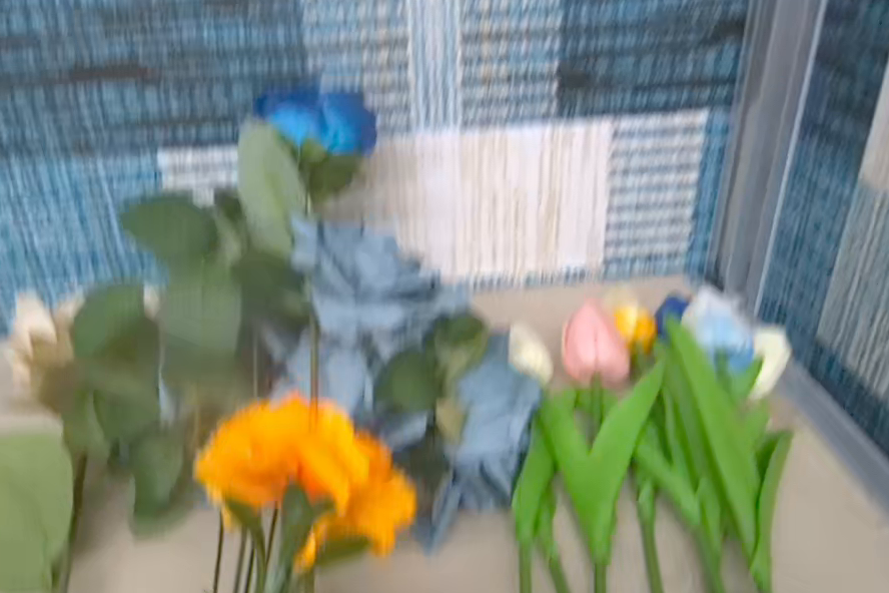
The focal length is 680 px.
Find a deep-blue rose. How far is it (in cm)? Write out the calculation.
Location: (315, 115)
Edges: (257, 115), (375, 125)
Span in the image = sqrt((375 - 257)^2 + (125 - 115)^2) = 118 px
True span: about 6.8 cm
Distance from the camera = focal length * true span / span in the image = 680 * 6.8 / 118 = 39.2 cm
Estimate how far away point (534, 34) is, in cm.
45.9
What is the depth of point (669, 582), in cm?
29.2
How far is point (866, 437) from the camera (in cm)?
42.3
